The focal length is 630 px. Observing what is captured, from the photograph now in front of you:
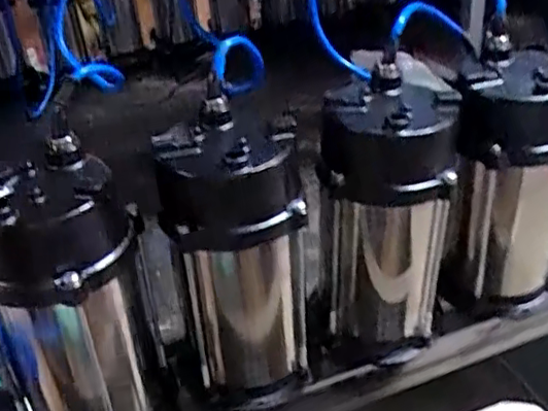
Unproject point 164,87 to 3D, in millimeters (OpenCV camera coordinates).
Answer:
(-230, -248, 1324)

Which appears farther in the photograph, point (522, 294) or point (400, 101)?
point (522, 294)

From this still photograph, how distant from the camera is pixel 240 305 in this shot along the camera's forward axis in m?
0.66

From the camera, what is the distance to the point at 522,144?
1.841ft

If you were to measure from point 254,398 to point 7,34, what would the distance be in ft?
2.85

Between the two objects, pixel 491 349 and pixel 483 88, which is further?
pixel 491 349

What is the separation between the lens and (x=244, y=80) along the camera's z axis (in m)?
0.65

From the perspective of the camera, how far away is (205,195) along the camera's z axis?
1.581 feet

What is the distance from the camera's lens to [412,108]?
0.53m

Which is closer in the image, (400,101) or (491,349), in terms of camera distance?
(400,101)

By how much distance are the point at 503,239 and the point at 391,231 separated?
0.12 metres

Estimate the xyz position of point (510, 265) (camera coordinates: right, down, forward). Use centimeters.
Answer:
(24.3, 6.1, 64.1)

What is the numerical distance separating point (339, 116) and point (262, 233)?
11.6cm

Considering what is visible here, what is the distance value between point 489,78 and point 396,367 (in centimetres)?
29.1

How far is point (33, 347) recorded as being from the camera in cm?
49.4

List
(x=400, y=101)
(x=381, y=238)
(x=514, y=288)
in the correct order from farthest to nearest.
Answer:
(x=514, y=288) → (x=381, y=238) → (x=400, y=101)

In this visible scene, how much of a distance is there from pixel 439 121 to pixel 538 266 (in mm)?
231

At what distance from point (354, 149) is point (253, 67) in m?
0.15

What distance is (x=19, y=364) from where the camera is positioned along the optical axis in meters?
0.51

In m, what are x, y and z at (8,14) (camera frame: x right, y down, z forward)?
(-0.434, -0.312, 1.038)

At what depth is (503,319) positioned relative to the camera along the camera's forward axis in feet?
2.17

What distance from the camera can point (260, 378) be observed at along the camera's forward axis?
596 mm

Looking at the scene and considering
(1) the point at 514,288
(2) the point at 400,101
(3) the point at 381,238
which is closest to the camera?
(2) the point at 400,101
